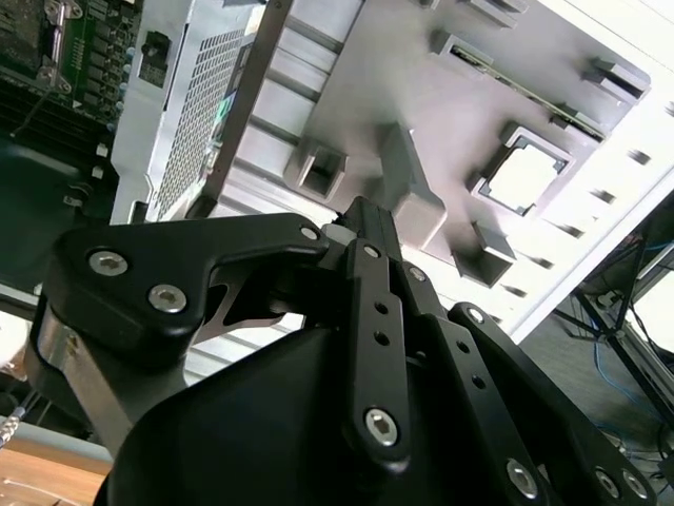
Which is farther from the spot the photo was taken from, the cpu at (522, 177) or the spot at (221, 312)?

cpu at (522, 177)

Which one's further back, the spot at (543, 357) or the spot at (138, 346)?

spot at (543, 357)

How far into the scene is the spot at (202, 198), counting from the camera, in inches? Digits only.

13.9

The spot at (150, 307) — depth, in inches? Digits only.

2.7

What's the depth to the spot at (392, 274), in inches? Digits only.

4.9

